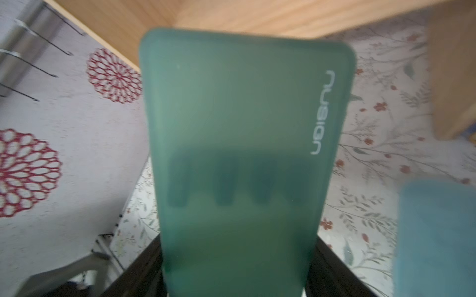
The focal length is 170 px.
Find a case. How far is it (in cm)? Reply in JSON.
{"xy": [239, 128], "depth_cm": 5.9}
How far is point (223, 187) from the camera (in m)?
0.065
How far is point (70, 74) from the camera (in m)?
0.476
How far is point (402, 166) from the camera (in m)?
0.234
